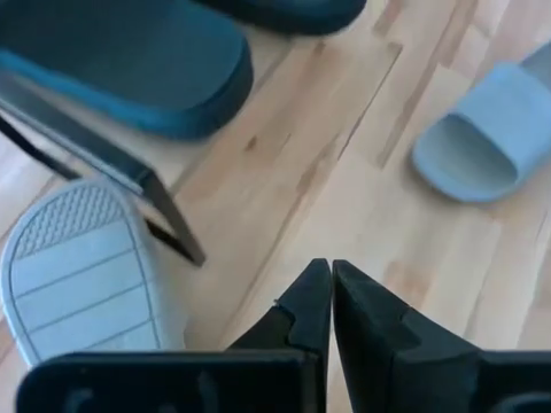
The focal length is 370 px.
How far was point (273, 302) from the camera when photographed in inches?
12.81

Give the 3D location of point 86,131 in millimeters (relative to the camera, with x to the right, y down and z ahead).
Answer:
(-88, -35, 178)

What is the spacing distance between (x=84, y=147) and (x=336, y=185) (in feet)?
0.786

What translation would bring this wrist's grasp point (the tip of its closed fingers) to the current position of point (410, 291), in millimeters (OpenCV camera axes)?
(106, 58, 222)

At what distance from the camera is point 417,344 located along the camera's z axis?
0.058 meters

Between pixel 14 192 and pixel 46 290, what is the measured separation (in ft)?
0.476

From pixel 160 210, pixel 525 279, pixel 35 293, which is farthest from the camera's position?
pixel 525 279

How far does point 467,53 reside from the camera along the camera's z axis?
1.382 feet

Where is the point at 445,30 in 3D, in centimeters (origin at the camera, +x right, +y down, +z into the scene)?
(20.4, -21.1, 43.2)

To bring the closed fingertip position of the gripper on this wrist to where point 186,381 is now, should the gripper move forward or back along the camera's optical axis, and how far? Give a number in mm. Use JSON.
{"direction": "back", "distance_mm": 74}

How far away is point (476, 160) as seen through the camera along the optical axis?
34.7 centimetres

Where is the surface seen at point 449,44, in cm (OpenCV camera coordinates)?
(20.5, -19.1, 42.5)

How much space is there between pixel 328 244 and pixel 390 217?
2.65 inches

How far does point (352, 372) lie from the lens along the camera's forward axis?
0.267 feet

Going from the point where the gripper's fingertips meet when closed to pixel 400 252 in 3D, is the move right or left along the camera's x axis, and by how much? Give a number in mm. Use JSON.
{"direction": "right", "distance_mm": 101}

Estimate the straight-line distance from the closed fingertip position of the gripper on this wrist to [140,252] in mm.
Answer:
193

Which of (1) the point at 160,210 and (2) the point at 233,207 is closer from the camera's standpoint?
(1) the point at 160,210

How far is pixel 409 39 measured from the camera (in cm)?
42.5

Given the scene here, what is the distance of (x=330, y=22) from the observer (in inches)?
8.56

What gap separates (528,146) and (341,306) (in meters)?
0.330

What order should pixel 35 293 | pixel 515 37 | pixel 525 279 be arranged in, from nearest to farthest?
pixel 35 293 < pixel 525 279 < pixel 515 37

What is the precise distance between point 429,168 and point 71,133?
29.3 centimetres

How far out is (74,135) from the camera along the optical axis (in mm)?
176

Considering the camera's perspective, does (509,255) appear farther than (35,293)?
Yes

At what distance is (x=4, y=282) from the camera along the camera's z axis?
257 millimetres

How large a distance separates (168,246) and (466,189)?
11.08 inches

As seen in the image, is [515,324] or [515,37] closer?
[515,324]
